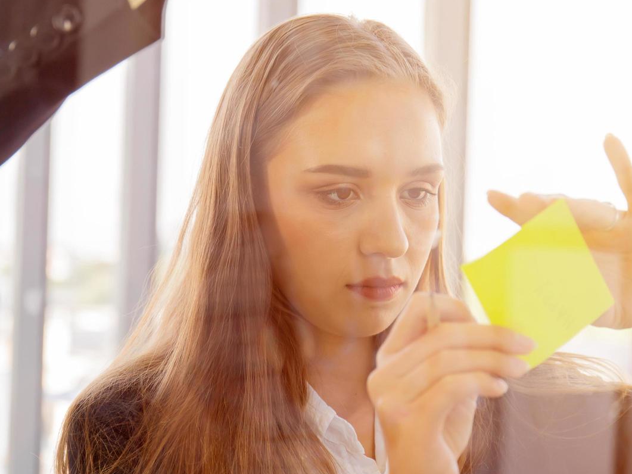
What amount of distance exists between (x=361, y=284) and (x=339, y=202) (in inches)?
3.3

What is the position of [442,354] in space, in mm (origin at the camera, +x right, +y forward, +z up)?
(111, 541, -103)

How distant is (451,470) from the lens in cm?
60

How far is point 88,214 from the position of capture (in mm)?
608

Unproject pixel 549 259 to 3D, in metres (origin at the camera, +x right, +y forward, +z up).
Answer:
(0.22, 0.57, -0.02)

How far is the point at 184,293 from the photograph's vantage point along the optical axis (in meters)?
0.68

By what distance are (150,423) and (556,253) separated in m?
0.46

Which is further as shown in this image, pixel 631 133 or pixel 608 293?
pixel 631 133

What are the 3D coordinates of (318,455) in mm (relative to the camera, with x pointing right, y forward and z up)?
(3, 630, -223)

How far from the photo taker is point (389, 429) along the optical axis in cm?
57

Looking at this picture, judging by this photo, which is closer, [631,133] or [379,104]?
[379,104]

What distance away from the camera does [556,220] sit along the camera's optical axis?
63 cm

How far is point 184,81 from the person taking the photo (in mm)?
641

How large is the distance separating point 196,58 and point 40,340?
0.33 meters

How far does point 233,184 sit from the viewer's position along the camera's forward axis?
64cm

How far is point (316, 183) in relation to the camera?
0.59 meters

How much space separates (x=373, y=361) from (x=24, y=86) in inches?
15.4

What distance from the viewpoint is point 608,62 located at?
0.77 meters

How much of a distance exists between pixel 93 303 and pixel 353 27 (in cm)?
39

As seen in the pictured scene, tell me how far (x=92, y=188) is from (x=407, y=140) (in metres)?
0.31

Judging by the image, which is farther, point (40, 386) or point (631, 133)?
point (631, 133)
